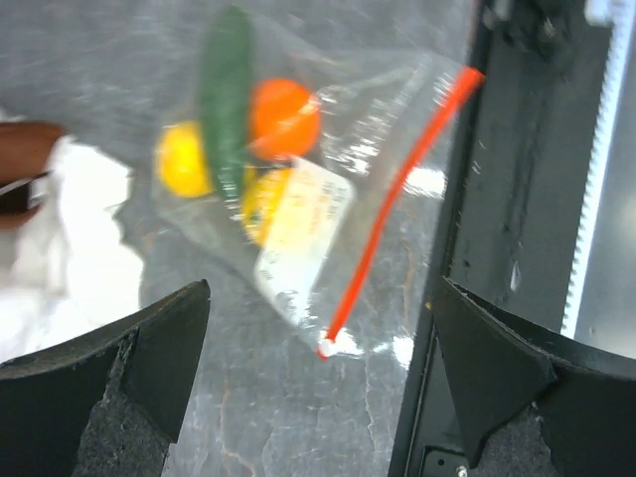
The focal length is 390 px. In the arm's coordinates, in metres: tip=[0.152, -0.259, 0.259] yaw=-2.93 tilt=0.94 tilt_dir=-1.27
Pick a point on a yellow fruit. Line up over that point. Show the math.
Yellow fruit: pixel (261, 199)
Going straight down, the gripper lands at: (352, 272)
Gap right in the picture ≈ -0.070 m
Gap up in the picture ≈ 0.063 m
Picture right, in the arm's axes = (cos(yaw), sin(yaw)) = (cos(-2.93), sin(-2.93)) = (-0.978, -0.210)
Picture up, in the arm's axes = (-sin(yaw), cos(yaw)) = (0.210, -0.978)
Move = gap right · picture right + gap up · picture up = -0.070 · (-0.978, -0.210) + 0.063 · (0.210, -0.978) = (0.082, -0.047) m
Target = tip + move = (0.152, -0.259) + (0.082, -0.047) = (0.234, -0.306) m
Length of the move = √(0.082² + (-0.047)²) = 0.095 m
Lined up before moving (within 0.02 m)? 0.095 ≥ 0.02, so no
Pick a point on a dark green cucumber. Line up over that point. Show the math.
Dark green cucumber: pixel (226, 72)
Going straight down, the gripper lands at: (352, 272)
Gap right in the picture ≈ -0.097 m
Gap up in the picture ≈ 0.166 m
Picture right, in the arm's axes = (cos(yaw), sin(yaw)) = (cos(-2.93), sin(-2.93)) = (-0.978, -0.210)
Picture up, in the arm's axes = (-sin(yaw), cos(yaw)) = (0.210, -0.978)
Move = gap right · picture right + gap up · picture up = -0.097 · (-0.978, -0.210) + 0.166 · (0.210, -0.978) = (0.130, -0.142) m
Target = tip + move = (0.152, -0.259) + (0.130, -0.142) = (0.282, -0.401) m
Length of the move = √(0.130² + (-0.142)²) = 0.193 m
Lined up before moving (within 0.02 m)? 0.193 ≥ 0.02, so no
